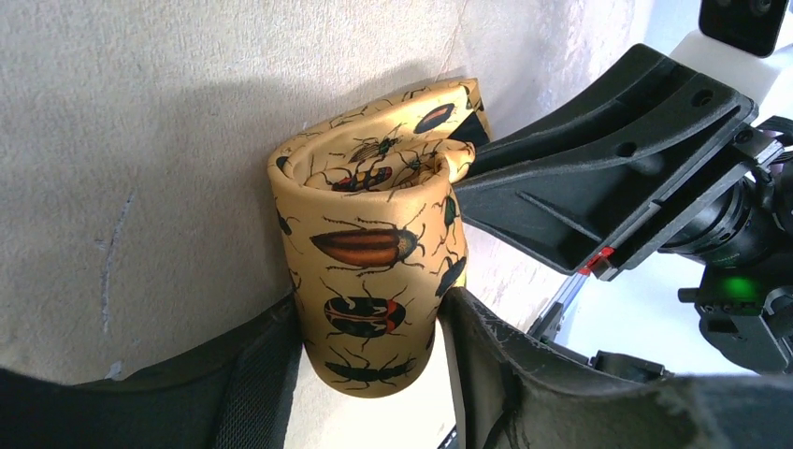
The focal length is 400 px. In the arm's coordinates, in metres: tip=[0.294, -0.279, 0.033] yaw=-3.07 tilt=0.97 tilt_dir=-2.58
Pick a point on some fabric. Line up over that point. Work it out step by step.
Fabric: pixel (365, 172)
Spot straight below the gripper: (381, 296)
Gap right in the picture ≈ 0.003 m
Gap up in the picture ≈ 0.045 m
Picture right, in the arm's axes = (cos(yaw), sin(yaw)) = (cos(-3.07), sin(-3.07)) = (-0.997, -0.072)
Picture up, in the arm's axes = (-sin(yaw), cos(yaw)) = (0.072, -0.997)
Move = gap right × picture right + gap up × picture up = 0.003 × (-0.997, -0.072) + 0.045 × (0.072, -0.997) = (0.000, -0.045) m
Goal = tip + move = (0.294, -0.279) + (0.000, -0.045) = (0.294, -0.324) m
Distance to move = √(0.000² + (-0.045)²) = 0.045 m
Already lined up (within 0.02 m)? 0.045 ≥ 0.02, so no
